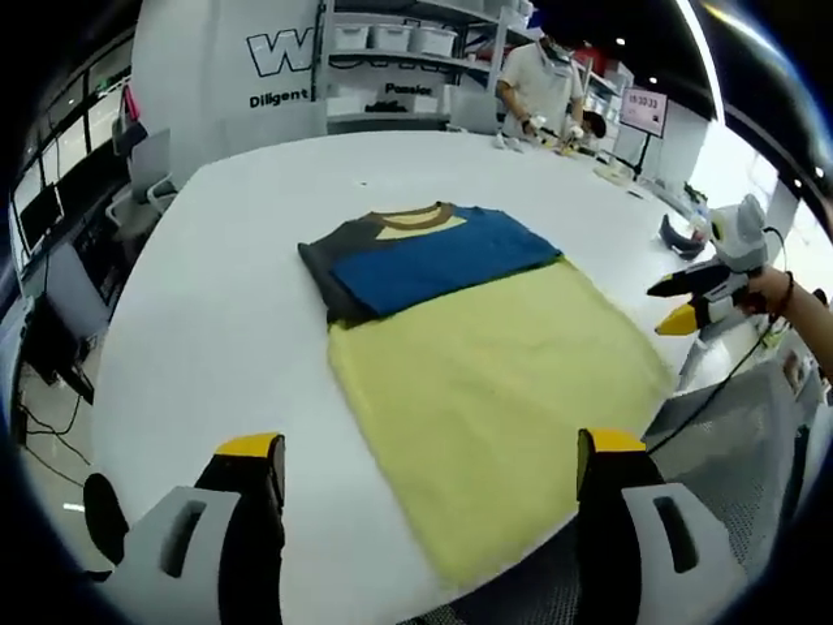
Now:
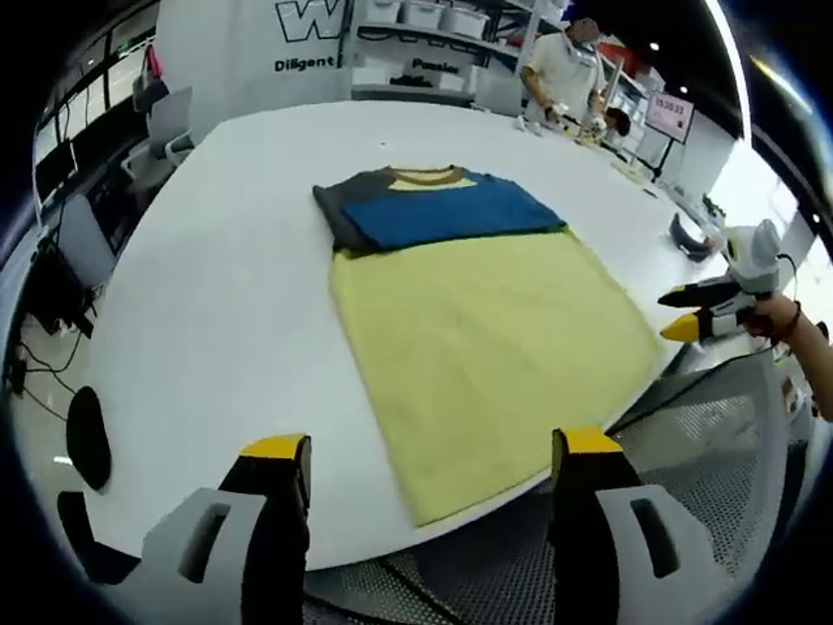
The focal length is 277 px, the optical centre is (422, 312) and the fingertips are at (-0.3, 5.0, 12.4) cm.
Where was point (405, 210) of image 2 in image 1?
[396, 263]
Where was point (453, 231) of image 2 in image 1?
[449, 281]
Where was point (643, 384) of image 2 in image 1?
[656, 405]
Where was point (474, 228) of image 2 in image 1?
[470, 275]
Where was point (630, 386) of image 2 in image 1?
[642, 411]
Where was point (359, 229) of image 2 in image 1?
[351, 293]
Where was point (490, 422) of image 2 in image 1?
[508, 479]
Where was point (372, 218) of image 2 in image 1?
[364, 277]
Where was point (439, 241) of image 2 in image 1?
[436, 296]
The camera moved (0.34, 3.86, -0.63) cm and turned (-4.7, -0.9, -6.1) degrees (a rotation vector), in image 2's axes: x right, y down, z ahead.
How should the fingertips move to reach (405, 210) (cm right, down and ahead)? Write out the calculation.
Same point in image 1: (396, 263)
Lens distortion: too large to triangulate
Depth by eye ≈ 32.0 cm
Right of the camera ≈ -2.1 cm
Down from the camera ≈ -12.4 cm
Offset = (right, down, depth) - fingertips = (-2.1, -12.4, 32.0) - (-0.3, 5.0, 12.4) = (-1.8, -17.4, 19.6) cm
Would closing now pinch that exact spot? no
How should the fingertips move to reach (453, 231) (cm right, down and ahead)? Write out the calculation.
Same point in image 1: (449, 281)
Lens distortion: too large to triangulate
Depth by eye ≈ 30.9 cm
Right of the camera ≈ 3.6 cm
Down from the camera ≈ -9.4 cm
Offset = (right, down, depth) - fingertips = (3.6, -9.4, 30.9) - (-0.3, 5.0, 12.4) = (3.9, -14.4, 18.5) cm
Would closing now pinch that exact spot? no
